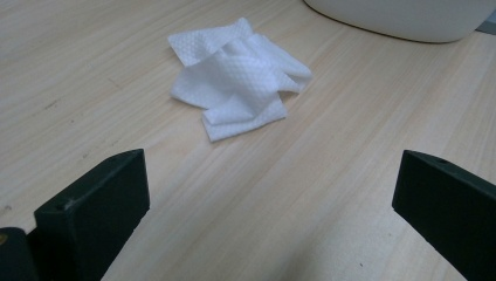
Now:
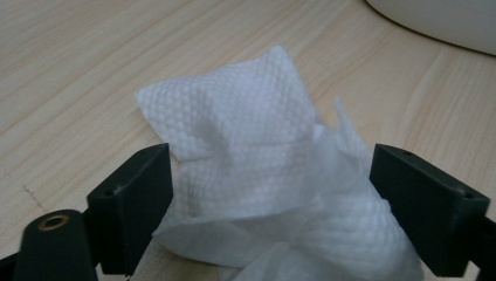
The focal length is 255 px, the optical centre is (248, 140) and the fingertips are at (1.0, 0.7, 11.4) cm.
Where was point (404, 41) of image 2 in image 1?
[322, 22]
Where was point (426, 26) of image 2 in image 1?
[333, 13]
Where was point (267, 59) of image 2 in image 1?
[236, 24]
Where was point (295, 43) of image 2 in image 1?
[257, 21]
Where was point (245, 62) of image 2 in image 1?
[225, 26]
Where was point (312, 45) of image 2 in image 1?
[267, 22]
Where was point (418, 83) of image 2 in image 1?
[324, 42]
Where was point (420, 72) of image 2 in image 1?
[327, 37]
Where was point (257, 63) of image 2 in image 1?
[232, 27]
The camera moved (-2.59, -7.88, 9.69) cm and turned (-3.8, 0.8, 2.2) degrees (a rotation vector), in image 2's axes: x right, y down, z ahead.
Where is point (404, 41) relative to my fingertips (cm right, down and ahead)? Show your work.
In image 1: (322, 22)
Lens distortion: small
With the camera's turn undone = (322, 22) rotated by (3.8, -0.8, -2.2) degrees = (316, -2)
Disparity in x = 316 - 404 = -88 px
Pixels from centre = 316 - 248 = 68 px
Depth = (focal length * move right - pixels from centre * move ahead) / disparity = (255 * (-2.59) - 68 * 9.69) / (-88) = (-660.45 - 658.92) / (-88) = -1319.37 / (-88) = 15.0 cm
Right of the camera = (x - centre x) * depth / focal length = (404 - 248) * 15.0 / 255 = 9.2 cm
Down from the camera = (y - centre y) * depth / focal length = (41 - 140) * 15.0 / 255 = -5.8 cm
From the fingertips = (right, down, depth) - fingertips = (9.2, -5.8, 15.0) - (1.0, 0.7, 11.4) = (8.2, -6.5, 3.6) cm
If I closed now, would that point be between the fingertips? no
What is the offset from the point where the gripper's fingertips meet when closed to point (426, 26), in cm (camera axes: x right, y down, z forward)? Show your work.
In image 1: (333, 13)
Lens distortion: small
With the camera's turn undone = (333, 13) rotated by (3.8, -0.8, -2.2) degrees = (327, -11)
Disparity in x = 327 - 426 = -99 px
Pixels from centre = 327 - 248 = 79 px
Depth = (focal length * move right - pixels from centre * move ahead) / disparity = (255 * (-2.59) - 79 * 9.69) / (-99) = (-660.45 - 765.51) / (-99) = -1425.96 / (-99) = 14.4 cm
Right of the camera ~ 10.2 cm
Down from the camera ~ -6.5 cm
From the fingertips = (right, down, depth) - fingertips = (10.2, -6.5, 14.4) - (1.0, 0.7, 11.4) = (9.2, -7.2, 3.0) cm
If I closed now, would that point be between the fingertips? no
